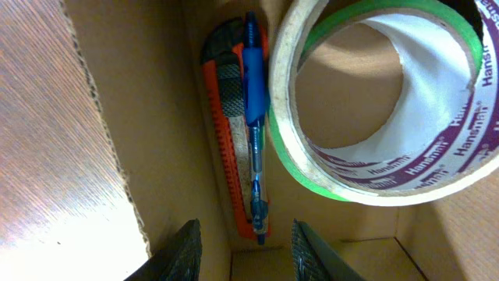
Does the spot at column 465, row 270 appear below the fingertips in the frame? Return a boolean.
true
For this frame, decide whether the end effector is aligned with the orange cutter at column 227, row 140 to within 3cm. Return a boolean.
true
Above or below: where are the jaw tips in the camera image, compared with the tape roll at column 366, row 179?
below
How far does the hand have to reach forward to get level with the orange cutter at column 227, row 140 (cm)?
6.6cm
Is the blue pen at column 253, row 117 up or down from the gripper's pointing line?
up
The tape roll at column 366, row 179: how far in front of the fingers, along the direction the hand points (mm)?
17mm
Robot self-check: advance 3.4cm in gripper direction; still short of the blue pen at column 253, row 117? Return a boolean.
true
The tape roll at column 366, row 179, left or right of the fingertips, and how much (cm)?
right 5.0cm
